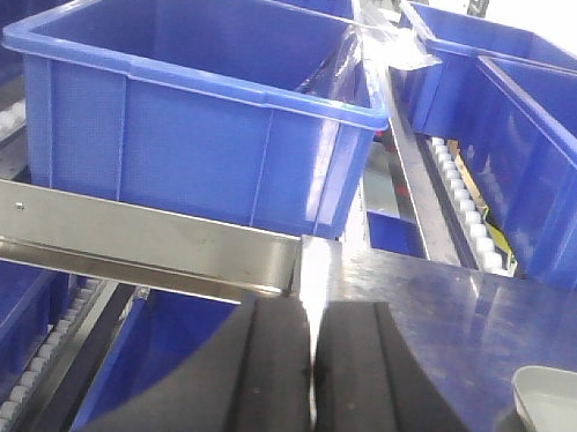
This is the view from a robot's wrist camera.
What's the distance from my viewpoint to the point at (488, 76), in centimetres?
84.9 centimetres

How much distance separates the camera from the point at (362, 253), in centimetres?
55.6 centimetres

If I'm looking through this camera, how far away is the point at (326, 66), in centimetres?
89.7 centimetres

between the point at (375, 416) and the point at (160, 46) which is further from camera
the point at (160, 46)

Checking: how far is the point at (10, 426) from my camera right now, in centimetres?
101.1 centimetres

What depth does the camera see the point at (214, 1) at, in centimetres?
91.0 centimetres

